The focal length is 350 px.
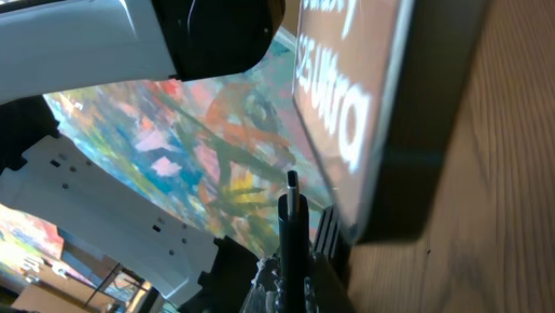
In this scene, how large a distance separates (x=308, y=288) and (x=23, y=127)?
0.316m

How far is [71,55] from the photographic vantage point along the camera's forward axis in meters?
0.213

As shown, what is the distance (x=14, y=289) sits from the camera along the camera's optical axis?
12.402 feet

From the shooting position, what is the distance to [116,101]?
1.158 meters

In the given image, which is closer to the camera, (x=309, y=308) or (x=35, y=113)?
(x=309, y=308)

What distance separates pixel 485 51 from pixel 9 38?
0.506 metres

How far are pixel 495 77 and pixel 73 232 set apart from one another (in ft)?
1.564

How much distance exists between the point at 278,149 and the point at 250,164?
0.140m

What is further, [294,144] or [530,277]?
[294,144]

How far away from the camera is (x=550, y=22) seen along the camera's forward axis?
0.380 m

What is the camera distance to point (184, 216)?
155.1cm

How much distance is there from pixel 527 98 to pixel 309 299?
1.239 feet

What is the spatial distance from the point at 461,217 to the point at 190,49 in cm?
28.9

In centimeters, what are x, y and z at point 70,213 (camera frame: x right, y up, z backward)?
(-17.5, -4.8, -29.9)

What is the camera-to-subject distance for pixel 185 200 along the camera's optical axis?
1.455 m

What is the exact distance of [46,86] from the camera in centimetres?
23.1

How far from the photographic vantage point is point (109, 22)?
199mm

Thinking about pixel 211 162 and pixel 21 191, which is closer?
pixel 21 191

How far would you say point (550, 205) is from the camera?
26.3 centimetres

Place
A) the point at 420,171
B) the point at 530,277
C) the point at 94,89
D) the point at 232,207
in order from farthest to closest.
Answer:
the point at 232,207, the point at 94,89, the point at 530,277, the point at 420,171

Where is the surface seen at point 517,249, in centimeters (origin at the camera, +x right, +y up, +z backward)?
(18.6, -7.2, -26.5)

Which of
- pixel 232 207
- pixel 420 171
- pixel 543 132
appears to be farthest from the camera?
pixel 232 207

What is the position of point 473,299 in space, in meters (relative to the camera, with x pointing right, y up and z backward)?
(0.156, -0.114, -0.273)
